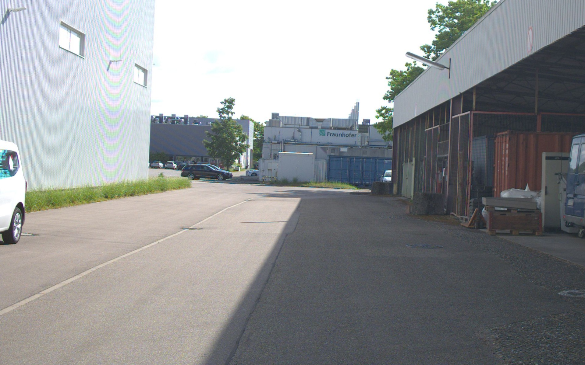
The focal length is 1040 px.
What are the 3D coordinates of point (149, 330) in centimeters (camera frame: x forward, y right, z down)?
(967, -131, 140)

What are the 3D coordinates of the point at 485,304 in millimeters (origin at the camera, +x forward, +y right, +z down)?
(11944, 2231, 1426)

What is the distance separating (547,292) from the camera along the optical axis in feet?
43.5

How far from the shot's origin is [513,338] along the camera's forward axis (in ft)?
31.5

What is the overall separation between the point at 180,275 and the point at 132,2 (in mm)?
39196

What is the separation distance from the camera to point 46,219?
24.8 m

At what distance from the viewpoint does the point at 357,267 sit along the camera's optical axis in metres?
15.8

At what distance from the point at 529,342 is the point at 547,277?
19.0ft

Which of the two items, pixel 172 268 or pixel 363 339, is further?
pixel 172 268

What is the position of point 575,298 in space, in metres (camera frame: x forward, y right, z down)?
(12.60, 3.43, 1.43)

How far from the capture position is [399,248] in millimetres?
19813

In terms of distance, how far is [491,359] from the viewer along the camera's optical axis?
8.44 meters

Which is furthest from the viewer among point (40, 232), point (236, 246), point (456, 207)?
point (456, 207)

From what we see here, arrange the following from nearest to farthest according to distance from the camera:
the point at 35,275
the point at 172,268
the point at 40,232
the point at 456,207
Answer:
1. the point at 35,275
2. the point at 172,268
3. the point at 40,232
4. the point at 456,207

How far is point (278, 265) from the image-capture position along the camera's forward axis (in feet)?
52.0

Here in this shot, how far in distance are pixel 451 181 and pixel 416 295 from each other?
1039 inches

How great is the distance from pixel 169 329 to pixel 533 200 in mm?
16820

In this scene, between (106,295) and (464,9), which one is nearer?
(106,295)

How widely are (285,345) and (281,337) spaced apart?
0.44 meters

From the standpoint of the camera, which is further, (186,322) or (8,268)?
(8,268)

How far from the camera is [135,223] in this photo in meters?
25.9

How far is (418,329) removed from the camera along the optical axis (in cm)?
998

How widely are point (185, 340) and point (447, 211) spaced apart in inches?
1010
